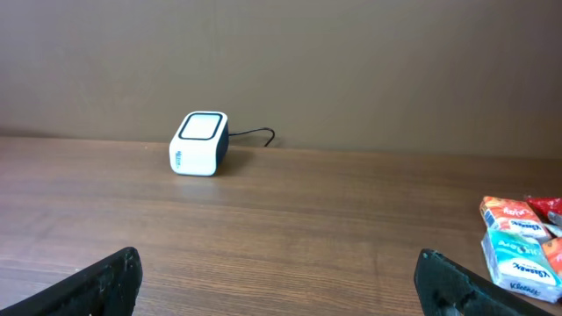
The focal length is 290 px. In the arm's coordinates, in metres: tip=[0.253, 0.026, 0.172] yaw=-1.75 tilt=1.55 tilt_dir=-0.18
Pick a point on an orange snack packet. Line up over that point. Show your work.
Orange snack packet: pixel (507, 214)
Where the gripper would land: below the image
Gap right in the image ≈ 0.298 m
Gap up in the image ≈ 0.232 m
Image right, in the arm's axes = (cos(yaw), sin(yaw)) = (cos(-1.75), sin(-1.75)) = (-0.178, -0.984)
Image up, in the arm's axes = (-sin(yaw), cos(yaw)) = (0.984, -0.178)
Move = gap right * image right + gap up * image up = 0.298 * (-0.178, -0.984) + 0.232 * (0.984, -0.178) = (0.175, -0.335) m
Target = tip + move = (0.253, 0.026) + (0.175, -0.335) = (0.428, -0.309) m
Distance to move = sqrt(0.175^2 + (-0.335)^2) = 0.378 m
Lined up before the move (within 0.02 m)? 0.378 >= 0.02, so no
